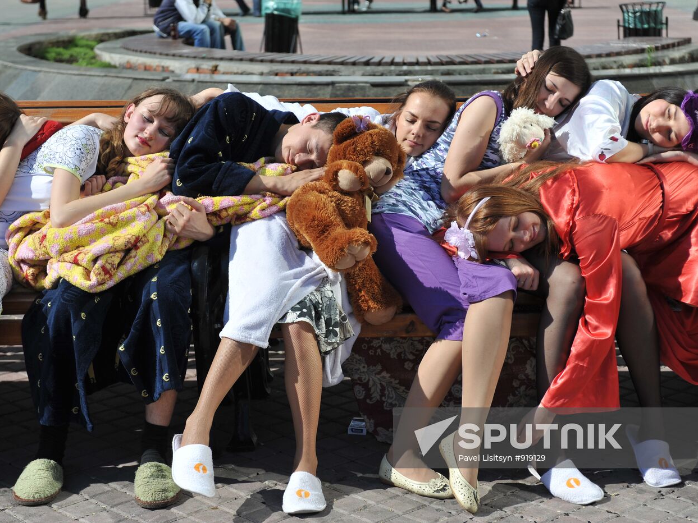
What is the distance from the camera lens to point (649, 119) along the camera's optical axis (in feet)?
12.0

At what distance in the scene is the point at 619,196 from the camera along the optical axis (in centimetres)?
337

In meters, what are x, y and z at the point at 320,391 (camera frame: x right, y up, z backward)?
(-0.10, -0.47, -3.12)

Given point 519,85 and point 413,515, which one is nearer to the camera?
point 413,515

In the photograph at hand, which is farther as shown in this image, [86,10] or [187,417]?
[86,10]

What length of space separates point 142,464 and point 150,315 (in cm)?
54

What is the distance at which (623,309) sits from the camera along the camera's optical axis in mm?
3220

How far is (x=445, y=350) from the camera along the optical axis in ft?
10.3

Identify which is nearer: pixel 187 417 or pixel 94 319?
pixel 94 319

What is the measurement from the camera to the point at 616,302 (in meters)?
3.12

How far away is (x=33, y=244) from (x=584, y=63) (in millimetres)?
2400

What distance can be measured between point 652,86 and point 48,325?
14.9 ft

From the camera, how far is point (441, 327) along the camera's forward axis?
320cm

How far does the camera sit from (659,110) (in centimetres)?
366

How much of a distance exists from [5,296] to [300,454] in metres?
1.29

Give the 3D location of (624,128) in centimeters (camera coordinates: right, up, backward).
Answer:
(120, 58, -377)

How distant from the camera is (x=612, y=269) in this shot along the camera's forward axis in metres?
3.13

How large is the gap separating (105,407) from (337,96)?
2.86m

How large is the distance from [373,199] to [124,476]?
1.43 m

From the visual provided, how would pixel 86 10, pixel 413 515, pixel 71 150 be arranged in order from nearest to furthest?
pixel 413 515 < pixel 71 150 < pixel 86 10

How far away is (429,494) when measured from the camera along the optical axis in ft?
10.0

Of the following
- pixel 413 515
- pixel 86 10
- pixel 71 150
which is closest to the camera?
pixel 413 515

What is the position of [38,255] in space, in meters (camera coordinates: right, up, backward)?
(-1.18, 0.02, -3.32)
